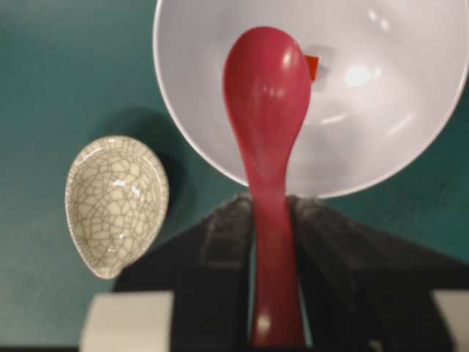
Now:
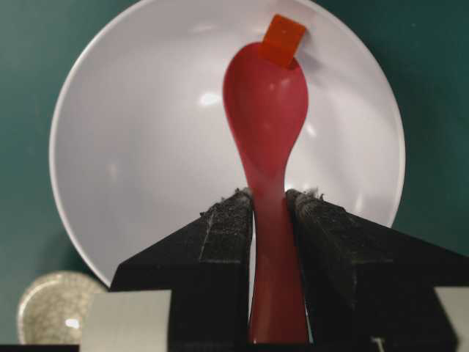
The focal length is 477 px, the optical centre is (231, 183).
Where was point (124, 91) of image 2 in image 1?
out of view
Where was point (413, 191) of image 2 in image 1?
[453, 131]
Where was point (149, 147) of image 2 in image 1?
[229, 34]
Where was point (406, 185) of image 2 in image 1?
[448, 123]
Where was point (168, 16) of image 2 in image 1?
out of view
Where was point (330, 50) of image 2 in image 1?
out of view
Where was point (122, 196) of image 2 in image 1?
[200, 67]
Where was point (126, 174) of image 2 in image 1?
[206, 51]
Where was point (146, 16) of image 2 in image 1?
out of view
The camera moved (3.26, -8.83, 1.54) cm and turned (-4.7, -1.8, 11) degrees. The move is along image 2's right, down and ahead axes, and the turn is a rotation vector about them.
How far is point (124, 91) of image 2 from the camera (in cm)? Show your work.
In image 1: out of view, so can't triangulate
Depth ≈ 22.9 cm
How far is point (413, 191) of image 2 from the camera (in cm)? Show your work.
In image 1: (453, 131)
Lens distortion: small
Without the rotation = (453, 131) rotated by (4.7, 1.8, -11) degrees = (457, 46)
Parallax in y = 46 - 191 = -145 px
Pixels from centre = 46 - 183 = -137 px
Depth = (focal length · move down - pixels from centre · move ahead) / parallax = (477 · (-8.83) - (-137) · 1.54) / (-145) = (-4211.91 - (-210.98)) / (-145) = -4000.93 / (-145) = 27.6 cm
